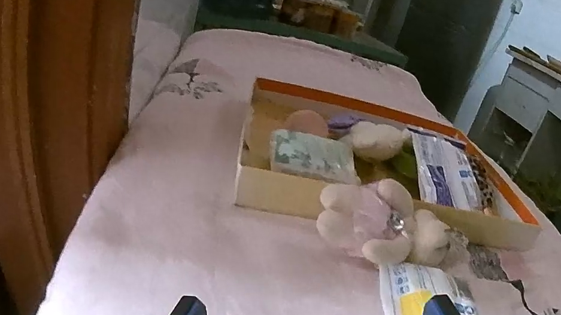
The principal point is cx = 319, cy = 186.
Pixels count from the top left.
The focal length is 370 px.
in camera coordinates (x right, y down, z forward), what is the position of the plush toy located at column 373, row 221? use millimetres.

(37, 12, 246)

